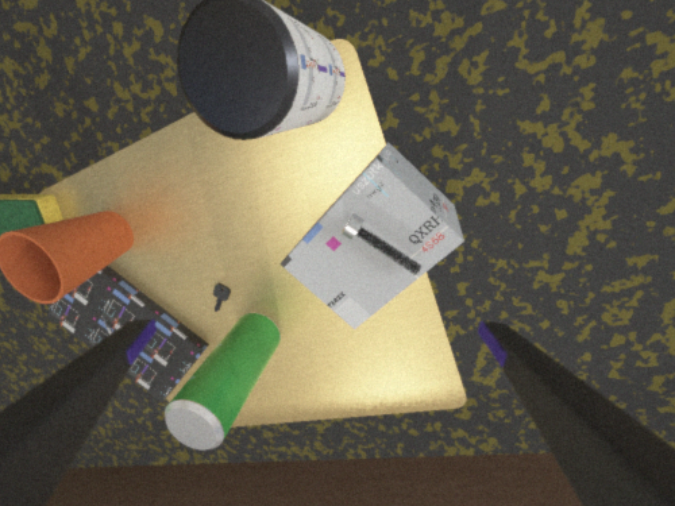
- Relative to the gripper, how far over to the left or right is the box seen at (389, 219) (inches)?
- Relative to the jaws, the side-to-side position of the box seen at (389, 219) is 1.7 in to the right.
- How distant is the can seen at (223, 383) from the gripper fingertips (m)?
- From the end effector fingertips to the can seen at (223, 383) it is 0.217 m.
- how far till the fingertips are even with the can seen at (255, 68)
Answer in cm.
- Only counting the approach direction, the can seen at (255, 68) is forward of the fingertip plane by 9.6 cm.
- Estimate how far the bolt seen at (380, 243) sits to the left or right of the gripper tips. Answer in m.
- Centering the tool tip on the bolt seen at (380, 243) calls for a sideways translation of 0.038 m to the right.
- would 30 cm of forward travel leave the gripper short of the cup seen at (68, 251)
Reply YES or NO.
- NO
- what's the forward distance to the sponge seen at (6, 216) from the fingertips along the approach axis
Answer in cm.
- In the gripper's forward direction, the gap from the tips to the sponge seen at (6, 216) measures 28.2 cm.
